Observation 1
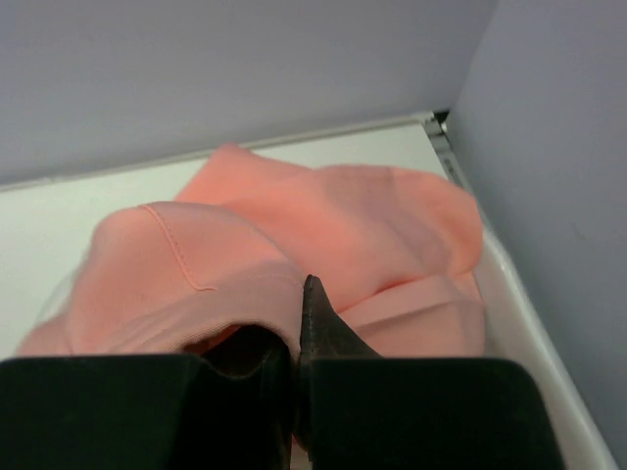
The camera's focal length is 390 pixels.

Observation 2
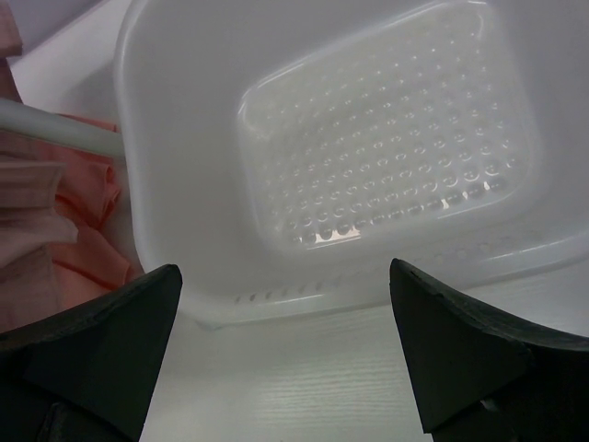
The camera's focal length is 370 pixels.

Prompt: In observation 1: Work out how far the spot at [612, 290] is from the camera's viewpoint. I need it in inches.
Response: 14.0

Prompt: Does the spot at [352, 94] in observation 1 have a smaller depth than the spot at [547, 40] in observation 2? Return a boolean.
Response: false

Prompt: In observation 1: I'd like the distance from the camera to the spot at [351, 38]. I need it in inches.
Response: 16.7

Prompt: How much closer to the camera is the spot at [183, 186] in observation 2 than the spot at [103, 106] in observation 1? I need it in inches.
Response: 3.5

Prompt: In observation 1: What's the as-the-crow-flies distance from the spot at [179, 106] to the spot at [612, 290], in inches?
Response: 19.1

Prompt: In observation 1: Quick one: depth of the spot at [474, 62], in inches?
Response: 19.1

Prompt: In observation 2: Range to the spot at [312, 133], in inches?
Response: 15.0

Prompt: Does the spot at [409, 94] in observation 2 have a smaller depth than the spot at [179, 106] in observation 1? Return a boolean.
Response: true

